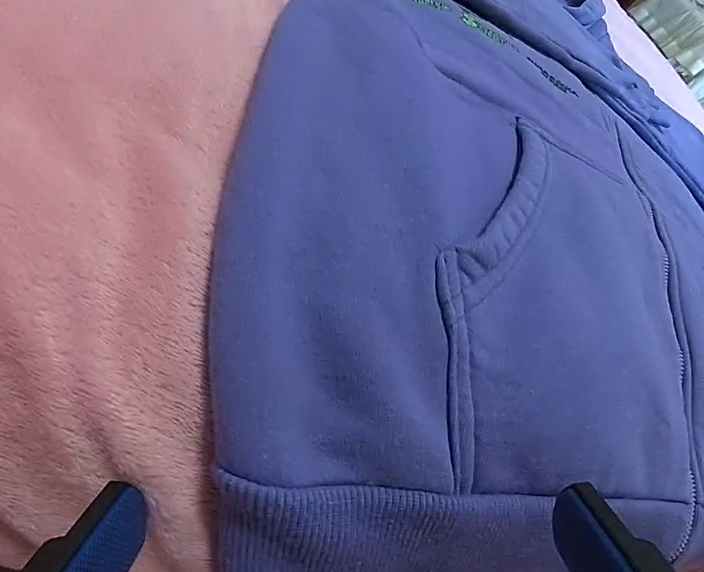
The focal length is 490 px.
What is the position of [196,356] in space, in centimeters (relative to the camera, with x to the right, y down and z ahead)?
(-3.6, 1.6, 10.8)

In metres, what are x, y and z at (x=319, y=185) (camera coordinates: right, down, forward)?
(-0.009, -0.029, 0.138)

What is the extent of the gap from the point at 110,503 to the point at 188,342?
0.134 ft

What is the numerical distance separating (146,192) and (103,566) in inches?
3.52

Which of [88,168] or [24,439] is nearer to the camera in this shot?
[24,439]

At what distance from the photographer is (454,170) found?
0.568ft

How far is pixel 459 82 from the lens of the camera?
217 millimetres

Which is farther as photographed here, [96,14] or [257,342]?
[96,14]

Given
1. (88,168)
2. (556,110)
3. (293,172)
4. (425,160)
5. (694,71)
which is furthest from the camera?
(694,71)

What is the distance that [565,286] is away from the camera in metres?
0.174

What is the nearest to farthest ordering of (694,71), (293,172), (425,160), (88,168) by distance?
(88,168)
(293,172)
(425,160)
(694,71)

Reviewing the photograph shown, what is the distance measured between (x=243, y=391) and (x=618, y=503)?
0.135m

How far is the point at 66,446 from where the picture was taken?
3.48 inches

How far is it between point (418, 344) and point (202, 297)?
5.7 centimetres

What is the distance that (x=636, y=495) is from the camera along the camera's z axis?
0.148 meters

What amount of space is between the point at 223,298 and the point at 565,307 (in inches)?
4.79

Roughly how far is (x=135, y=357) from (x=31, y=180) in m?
0.055

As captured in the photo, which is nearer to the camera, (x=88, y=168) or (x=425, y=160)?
(x=88, y=168)

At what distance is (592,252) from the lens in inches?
7.80

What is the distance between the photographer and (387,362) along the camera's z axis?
4.79 inches

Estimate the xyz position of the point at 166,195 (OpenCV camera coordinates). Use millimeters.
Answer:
(-48, -24, 120)

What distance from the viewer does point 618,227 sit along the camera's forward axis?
226 millimetres

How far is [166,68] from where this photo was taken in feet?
0.462
